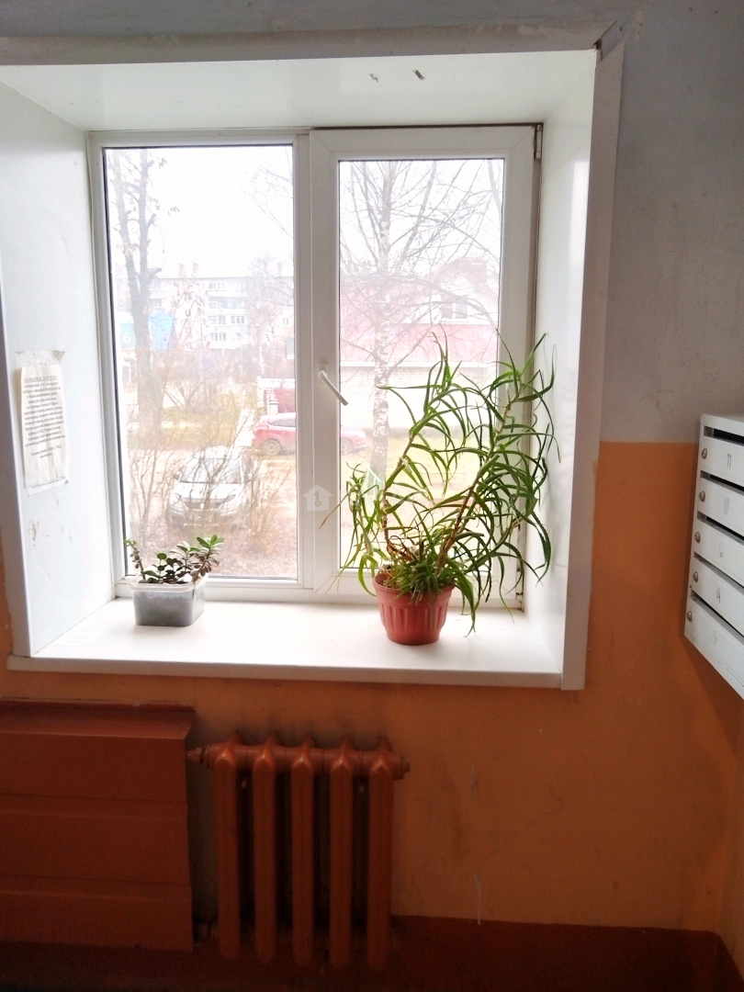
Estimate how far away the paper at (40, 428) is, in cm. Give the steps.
Endpoints: (39, 350), (46, 487)
Actual size: about 36.6 cm
Size in the image = sqrt((46 - 39)^2 + (487 - 350)^2) = 137 px
Focal length: about 740 px
Distance from the camera = focal length * actual size / size in the image = 740 * 36.6 / 137 = 197.7 cm
